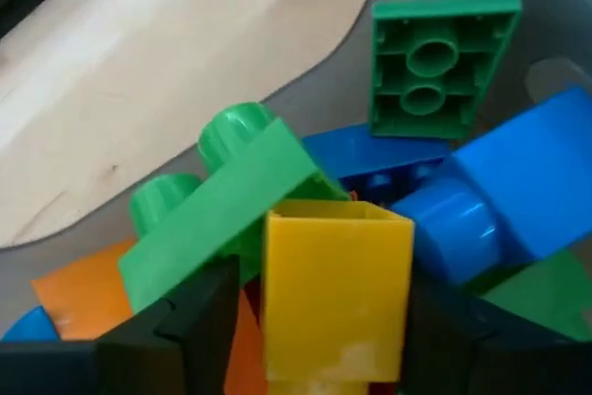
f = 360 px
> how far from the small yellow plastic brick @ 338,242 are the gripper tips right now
4 cm
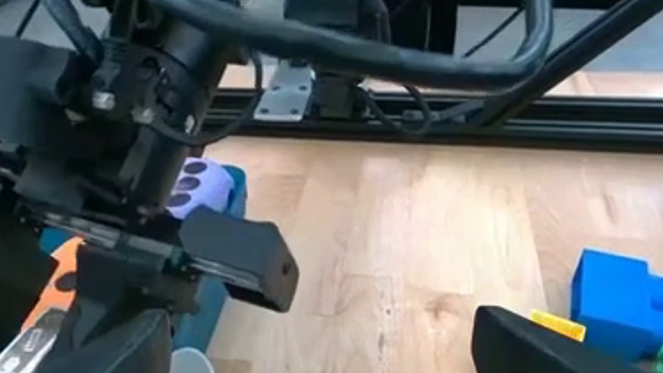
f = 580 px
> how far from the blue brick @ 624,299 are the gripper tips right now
32 cm
